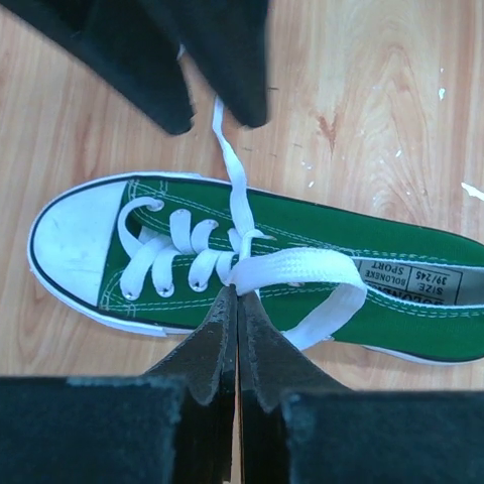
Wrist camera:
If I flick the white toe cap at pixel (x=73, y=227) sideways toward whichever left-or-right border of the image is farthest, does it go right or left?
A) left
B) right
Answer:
B)
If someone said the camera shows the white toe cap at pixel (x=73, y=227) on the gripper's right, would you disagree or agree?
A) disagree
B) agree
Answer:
A)
